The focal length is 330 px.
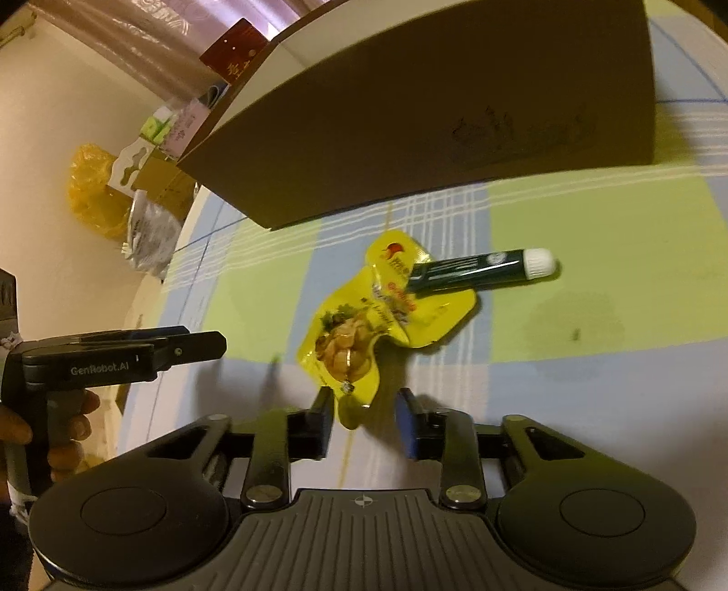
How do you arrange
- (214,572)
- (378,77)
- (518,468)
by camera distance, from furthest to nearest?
(378,77) > (518,468) > (214,572)

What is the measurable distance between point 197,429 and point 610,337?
166mm

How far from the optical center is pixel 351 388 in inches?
5.72

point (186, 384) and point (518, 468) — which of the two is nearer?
point (518, 468)

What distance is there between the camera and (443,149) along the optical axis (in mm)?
184

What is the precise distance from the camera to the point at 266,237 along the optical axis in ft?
1.08

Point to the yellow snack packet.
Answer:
(364, 328)

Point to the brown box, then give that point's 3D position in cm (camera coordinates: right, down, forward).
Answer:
(410, 114), at (2.6, -11.1, 16.4)

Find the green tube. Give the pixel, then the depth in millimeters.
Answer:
[478, 268], 165 millimeters

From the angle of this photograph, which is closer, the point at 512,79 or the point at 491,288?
the point at 512,79

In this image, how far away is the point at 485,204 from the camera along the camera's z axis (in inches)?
7.66

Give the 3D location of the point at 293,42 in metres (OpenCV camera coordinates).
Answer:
(-0.088, -0.348, 0.324)

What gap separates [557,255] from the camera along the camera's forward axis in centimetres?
15.6

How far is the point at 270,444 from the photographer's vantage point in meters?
0.08

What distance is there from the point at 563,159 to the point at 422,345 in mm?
139

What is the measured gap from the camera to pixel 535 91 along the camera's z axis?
12.5cm

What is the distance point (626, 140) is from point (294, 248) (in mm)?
268

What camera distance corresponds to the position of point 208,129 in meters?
0.27

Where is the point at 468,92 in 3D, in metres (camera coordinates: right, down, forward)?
(0.054, -0.113, 0.139)

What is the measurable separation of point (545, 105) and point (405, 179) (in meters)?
0.11
